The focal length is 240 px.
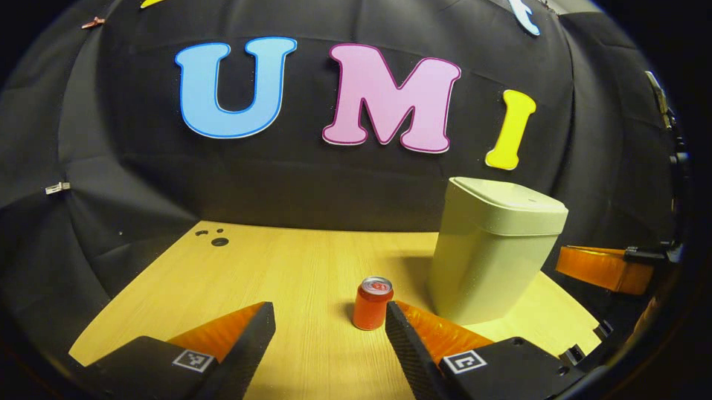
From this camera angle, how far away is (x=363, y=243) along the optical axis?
0.724 meters

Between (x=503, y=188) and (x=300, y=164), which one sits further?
(x=300, y=164)

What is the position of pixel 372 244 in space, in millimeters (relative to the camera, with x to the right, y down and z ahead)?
(53, 155, 725)

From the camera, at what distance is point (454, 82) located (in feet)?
1.807

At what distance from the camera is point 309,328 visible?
37.0cm

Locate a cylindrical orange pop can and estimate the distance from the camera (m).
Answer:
(372, 303), 0.351 m

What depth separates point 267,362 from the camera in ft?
0.901

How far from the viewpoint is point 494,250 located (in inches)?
11.79

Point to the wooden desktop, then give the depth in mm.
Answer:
[296,275], 532 mm

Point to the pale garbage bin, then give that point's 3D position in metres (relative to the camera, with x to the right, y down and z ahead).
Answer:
(493,253), at (0.204, 0.086, 0.301)

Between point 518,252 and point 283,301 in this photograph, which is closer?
point 518,252

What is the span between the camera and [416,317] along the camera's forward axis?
0.127 meters

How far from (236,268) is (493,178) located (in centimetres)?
82.3

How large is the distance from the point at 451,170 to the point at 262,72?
612 millimetres

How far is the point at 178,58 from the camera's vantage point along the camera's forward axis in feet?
1.386

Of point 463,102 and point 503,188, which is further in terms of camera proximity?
point 463,102

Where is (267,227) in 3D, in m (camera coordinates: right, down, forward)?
(-0.296, 0.107, 0.757)

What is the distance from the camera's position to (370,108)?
569 millimetres

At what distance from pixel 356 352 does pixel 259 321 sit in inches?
11.99

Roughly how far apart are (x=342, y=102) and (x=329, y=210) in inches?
13.89
